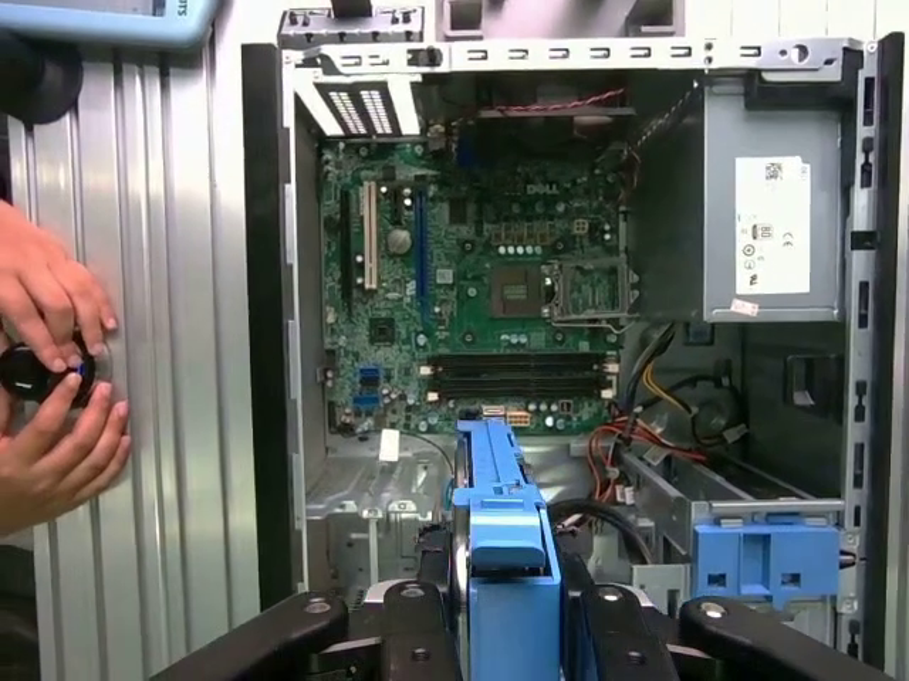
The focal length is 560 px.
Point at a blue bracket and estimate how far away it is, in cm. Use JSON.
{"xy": [516, 623], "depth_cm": 12.3}
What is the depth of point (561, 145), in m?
0.398
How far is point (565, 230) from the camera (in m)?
0.460
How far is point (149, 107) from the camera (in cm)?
47.3
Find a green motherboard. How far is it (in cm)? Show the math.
Location: (477, 291)
Endpoints: (324, 288), (628, 288)
Span in pixels = 628 − 324 = 304 px
Actual span ≈ 24.5 cm
Depth = focal length × actual span ÷ span in pixels = 560 × 24.5 ÷ 304 = 45.1 cm
